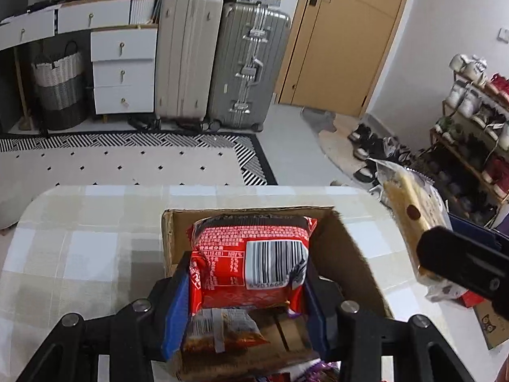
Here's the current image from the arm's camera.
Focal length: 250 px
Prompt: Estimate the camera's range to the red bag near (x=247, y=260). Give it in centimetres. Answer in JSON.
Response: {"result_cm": 10.2}

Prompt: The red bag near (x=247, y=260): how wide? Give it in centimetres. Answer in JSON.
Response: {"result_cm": 4.8}

